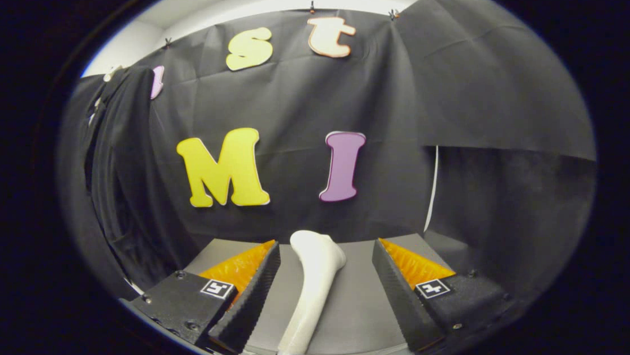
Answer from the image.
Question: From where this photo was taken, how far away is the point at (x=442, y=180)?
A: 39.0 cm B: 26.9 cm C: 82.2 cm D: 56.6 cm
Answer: D

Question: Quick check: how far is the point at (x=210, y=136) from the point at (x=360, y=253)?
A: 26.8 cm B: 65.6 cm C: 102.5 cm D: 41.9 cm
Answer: B

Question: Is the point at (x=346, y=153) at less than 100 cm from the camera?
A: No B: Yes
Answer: B

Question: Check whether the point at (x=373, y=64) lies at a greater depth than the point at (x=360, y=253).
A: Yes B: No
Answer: A

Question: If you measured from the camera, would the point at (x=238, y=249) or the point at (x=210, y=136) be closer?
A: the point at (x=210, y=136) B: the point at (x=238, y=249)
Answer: B

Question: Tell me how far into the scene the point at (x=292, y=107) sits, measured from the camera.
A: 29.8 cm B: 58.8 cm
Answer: B

